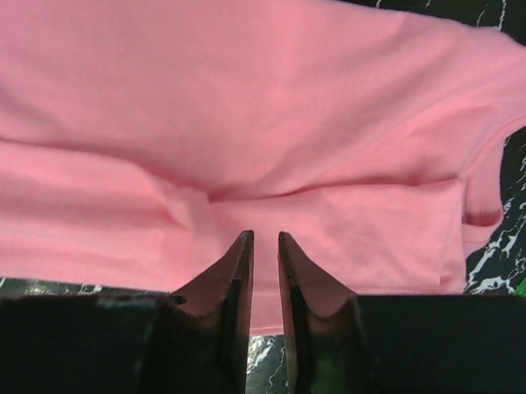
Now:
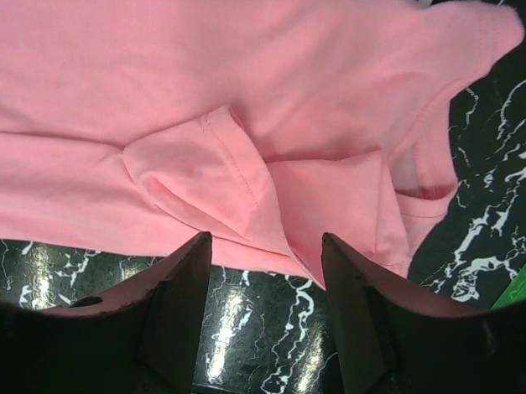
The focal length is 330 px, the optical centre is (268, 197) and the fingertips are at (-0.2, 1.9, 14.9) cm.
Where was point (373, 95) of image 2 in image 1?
[451, 125]
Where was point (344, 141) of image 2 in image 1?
[417, 167]
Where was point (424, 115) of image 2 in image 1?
[487, 146]
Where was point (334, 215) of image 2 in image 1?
[405, 241]
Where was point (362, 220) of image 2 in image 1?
[432, 246]
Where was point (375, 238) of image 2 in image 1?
[441, 265]
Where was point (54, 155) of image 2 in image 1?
[85, 173]
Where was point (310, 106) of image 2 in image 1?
[395, 131]
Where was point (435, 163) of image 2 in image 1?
[485, 191]
